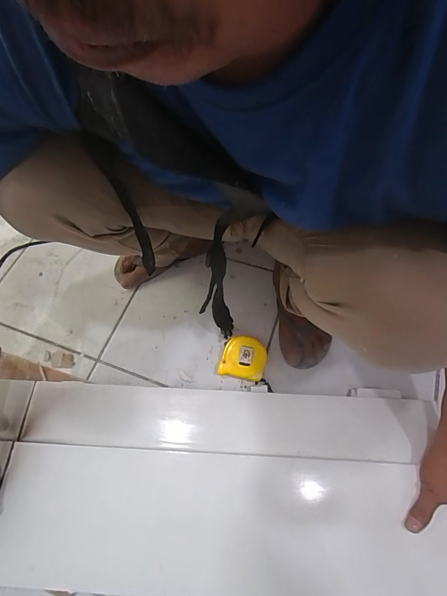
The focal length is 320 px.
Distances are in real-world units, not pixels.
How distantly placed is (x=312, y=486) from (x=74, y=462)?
0.356 meters

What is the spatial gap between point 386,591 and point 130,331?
548 mm

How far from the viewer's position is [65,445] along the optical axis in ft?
1.673

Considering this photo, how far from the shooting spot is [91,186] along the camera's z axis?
13.05 inches

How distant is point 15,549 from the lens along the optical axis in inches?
17.36

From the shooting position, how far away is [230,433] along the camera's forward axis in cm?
51.0

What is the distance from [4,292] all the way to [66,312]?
145mm

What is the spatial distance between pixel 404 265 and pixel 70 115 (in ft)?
0.911

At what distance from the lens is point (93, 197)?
340mm

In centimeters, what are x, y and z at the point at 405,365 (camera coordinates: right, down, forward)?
(15.2, 5.7, 27.1)

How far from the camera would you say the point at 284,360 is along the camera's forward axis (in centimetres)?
59.8

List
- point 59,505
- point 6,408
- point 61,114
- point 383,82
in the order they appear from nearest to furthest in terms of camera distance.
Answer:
point 383,82 → point 61,114 → point 59,505 → point 6,408

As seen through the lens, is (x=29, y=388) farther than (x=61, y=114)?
Yes

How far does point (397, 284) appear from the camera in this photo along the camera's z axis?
0.236 meters

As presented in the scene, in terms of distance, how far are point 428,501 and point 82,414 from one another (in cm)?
53.0

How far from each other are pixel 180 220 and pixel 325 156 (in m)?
0.258

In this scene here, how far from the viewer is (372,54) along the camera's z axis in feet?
0.530

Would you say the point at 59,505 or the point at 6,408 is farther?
the point at 6,408

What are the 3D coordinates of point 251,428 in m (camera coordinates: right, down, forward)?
(0.045, 0.207, 0.515)

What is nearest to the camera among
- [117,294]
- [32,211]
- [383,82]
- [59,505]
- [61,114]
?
[383,82]

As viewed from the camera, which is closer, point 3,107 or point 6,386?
point 3,107

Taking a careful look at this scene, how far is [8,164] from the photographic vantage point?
0.293 meters

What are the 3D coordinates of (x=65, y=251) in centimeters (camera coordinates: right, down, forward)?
(-35.4, -10.5, 72.8)
